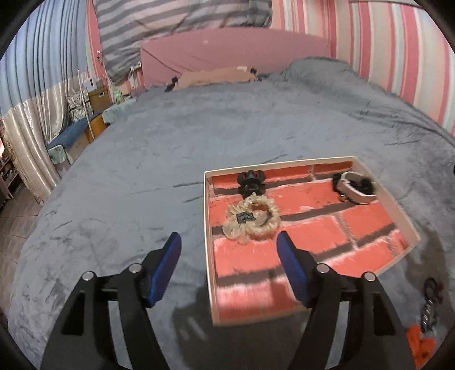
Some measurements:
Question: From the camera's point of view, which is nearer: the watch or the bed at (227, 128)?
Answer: the watch

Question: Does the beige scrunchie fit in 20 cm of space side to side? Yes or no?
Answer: yes

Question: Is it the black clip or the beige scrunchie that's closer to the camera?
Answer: the beige scrunchie

